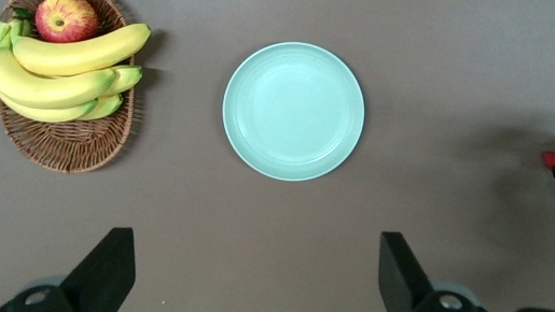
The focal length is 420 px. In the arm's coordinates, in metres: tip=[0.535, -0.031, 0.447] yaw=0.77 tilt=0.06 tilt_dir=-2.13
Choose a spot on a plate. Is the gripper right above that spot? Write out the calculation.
Plate: pixel (292, 112)
Where the gripper would land: (293, 108)
Gap right in the picture ≈ -0.002 m
Gap up in the picture ≈ -0.005 m
Picture right, in the arm's axes = (cos(yaw), sin(yaw)) = (cos(0.77), sin(0.77)) = (0.718, 0.696)
Picture up, in the arm's axes = (-sin(yaw), cos(yaw)) = (-0.696, 0.718)
Move = gap right × picture right + gap up × picture up = -0.002 × (0.718, 0.696) + (-0.005) × (-0.696, 0.718) = (0.002, -0.005) m
Goal = tip + move = (0.535, -0.031) + (0.002, -0.005) = (0.537, -0.036) m
Distance to move = √(0.002² + (-0.005)²) = 0.005 m
Lined up (within 0.02 m)? 0.005 < 0.02, so yes
